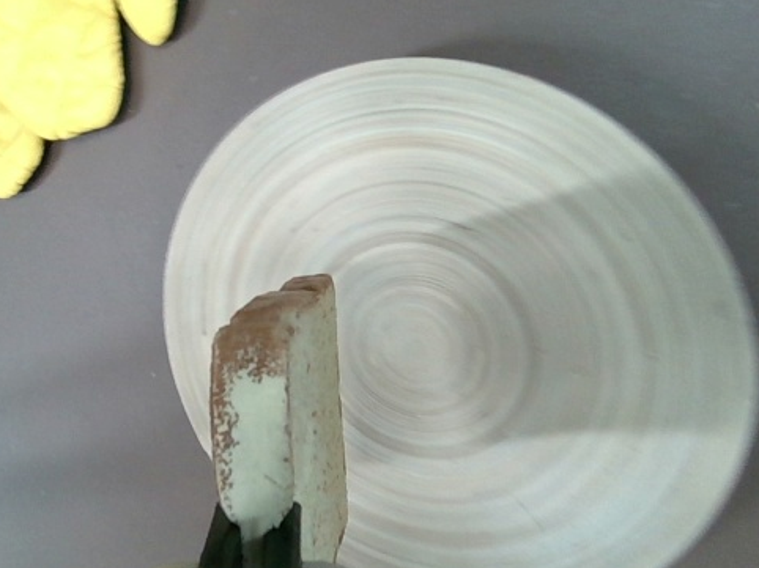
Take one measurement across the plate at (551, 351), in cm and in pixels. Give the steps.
Physical span ≈ 28.9 cm
Opposite edges: (233, 130), (699, 535)
Apparent span = sqrt((699 - 233)^2 + (535 - 130)^2) = 617 px
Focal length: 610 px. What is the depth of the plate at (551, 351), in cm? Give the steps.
Distance = focal length * physical span / apparent span = 610 * 28.9 / 617 = 28.6 cm
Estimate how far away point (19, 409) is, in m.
0.54
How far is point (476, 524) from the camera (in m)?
0.34
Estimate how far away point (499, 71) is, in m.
0.25
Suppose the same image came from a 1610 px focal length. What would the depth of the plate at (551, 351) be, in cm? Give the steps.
Distance = focal length * physical span / apparent span = 1610 * 28.9 / 617 = 75.4 cm
